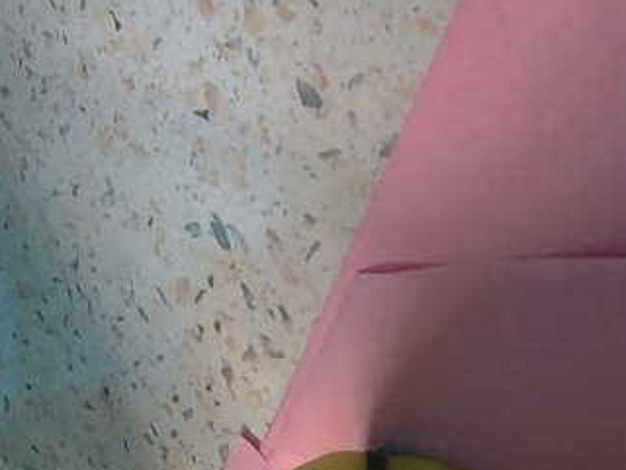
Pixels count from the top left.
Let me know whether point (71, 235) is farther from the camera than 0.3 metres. nope
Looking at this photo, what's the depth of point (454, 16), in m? 0.072
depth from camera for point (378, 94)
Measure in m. 0.081
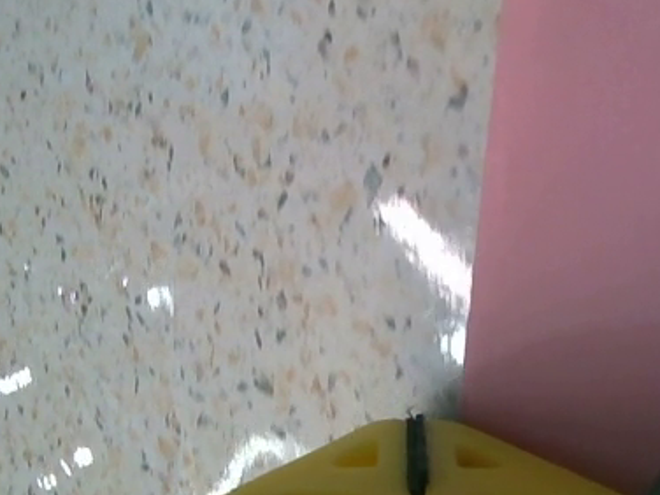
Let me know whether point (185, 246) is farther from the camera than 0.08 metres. yep
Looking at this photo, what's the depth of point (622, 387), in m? 0.077
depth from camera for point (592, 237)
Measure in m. 0.077
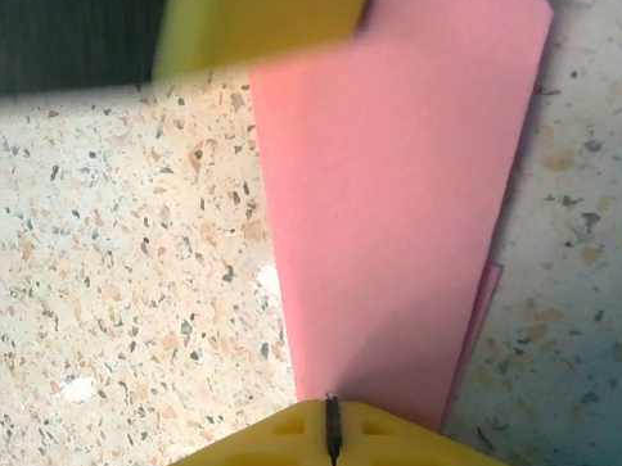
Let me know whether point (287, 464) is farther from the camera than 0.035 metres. yep
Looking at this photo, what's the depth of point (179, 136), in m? 0.108
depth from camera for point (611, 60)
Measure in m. 0.069
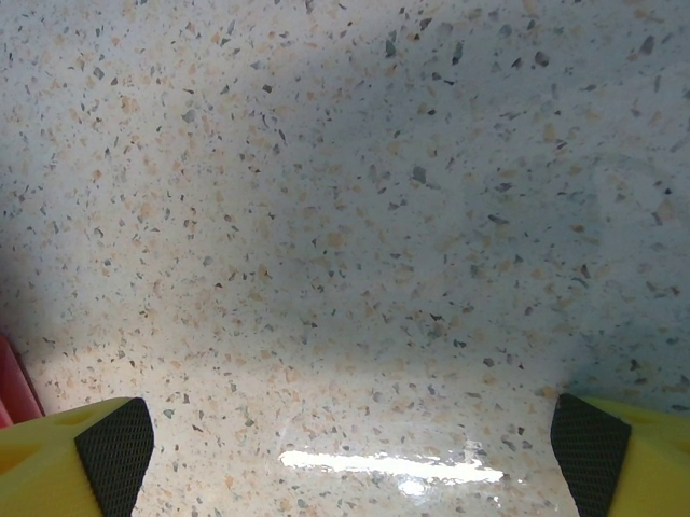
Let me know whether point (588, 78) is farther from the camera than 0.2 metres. nope
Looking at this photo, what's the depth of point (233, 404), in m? 0.128
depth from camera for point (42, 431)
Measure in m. 0.074
